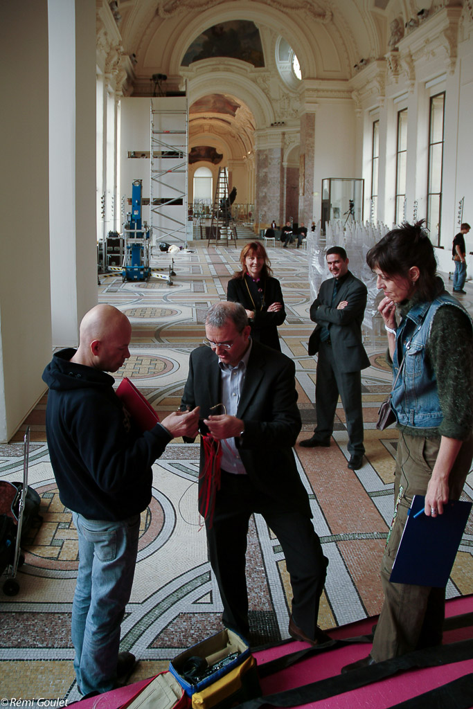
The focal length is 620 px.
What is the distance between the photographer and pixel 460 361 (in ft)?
7.16

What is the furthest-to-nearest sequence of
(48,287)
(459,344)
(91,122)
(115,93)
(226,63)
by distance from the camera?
(226,63)
(115,93)
(91,122)
(48,287)
(459,344)

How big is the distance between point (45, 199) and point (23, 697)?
16.5 ft

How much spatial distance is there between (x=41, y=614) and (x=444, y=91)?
20.0 m

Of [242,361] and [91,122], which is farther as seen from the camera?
[91,122]

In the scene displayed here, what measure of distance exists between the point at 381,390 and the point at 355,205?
20643 mm

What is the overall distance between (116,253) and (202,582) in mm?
16219

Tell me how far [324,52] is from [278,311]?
2609 cm

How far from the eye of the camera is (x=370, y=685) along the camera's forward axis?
1.99m

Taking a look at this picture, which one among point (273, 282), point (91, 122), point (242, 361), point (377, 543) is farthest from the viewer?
point (91, 122)

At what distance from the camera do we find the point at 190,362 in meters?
2.82

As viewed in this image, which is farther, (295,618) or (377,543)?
(377,543)

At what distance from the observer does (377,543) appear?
12.3 feet

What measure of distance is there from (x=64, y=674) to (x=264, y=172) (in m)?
36.4

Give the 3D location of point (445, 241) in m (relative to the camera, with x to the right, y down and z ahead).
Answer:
(6.22, -3.35, 18.59)

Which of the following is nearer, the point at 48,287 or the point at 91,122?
the point at 48,287

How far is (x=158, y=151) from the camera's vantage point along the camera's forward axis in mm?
26766

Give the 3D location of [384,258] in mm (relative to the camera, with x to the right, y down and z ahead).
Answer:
(548, -354, 2309)

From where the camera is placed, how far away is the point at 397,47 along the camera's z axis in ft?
71.4

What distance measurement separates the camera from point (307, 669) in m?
2.50

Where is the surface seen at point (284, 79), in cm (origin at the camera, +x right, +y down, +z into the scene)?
(265, -1524, 3459)

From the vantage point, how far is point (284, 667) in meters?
2.48

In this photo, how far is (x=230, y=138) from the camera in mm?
56375
